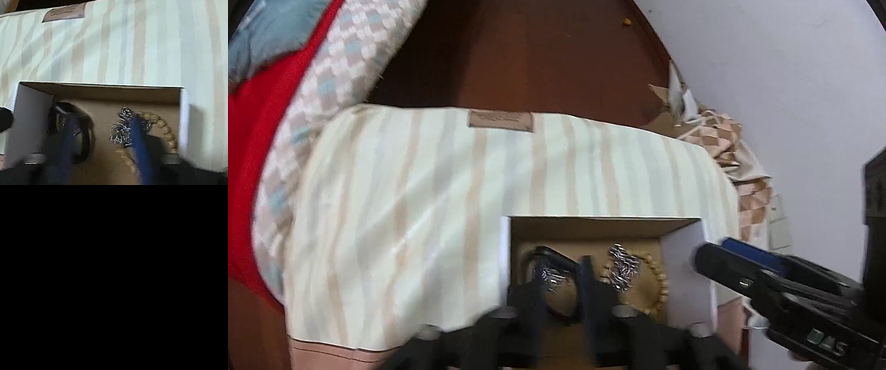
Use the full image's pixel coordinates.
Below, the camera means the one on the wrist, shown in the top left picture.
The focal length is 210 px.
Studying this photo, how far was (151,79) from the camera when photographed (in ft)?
0.78

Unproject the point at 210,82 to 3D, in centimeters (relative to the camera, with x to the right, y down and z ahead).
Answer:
(10.8, -0.8, 21.4)

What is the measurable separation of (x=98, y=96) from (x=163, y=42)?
0.10 metres

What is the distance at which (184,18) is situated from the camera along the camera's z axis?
0.776 ft

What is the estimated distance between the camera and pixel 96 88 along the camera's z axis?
0.19 meters

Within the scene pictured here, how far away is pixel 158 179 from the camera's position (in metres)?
0.08

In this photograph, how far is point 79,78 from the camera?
27.0 centimetres

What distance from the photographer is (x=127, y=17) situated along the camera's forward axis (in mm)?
262

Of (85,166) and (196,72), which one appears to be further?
(85,166)

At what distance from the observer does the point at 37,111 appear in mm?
245

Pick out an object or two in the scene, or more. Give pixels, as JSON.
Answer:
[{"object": "dark band", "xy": [85, 139]}]

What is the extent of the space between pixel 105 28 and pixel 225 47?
0.514 feet

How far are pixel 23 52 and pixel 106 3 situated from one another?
0.15 meters

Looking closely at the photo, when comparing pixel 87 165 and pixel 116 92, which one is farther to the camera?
pixel 87 165

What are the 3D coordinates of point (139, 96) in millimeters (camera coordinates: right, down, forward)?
(25, 4, 202)

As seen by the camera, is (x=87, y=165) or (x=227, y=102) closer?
(x=227, y=102)

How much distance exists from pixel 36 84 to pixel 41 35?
12.7 cm

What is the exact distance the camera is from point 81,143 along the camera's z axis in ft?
0.78
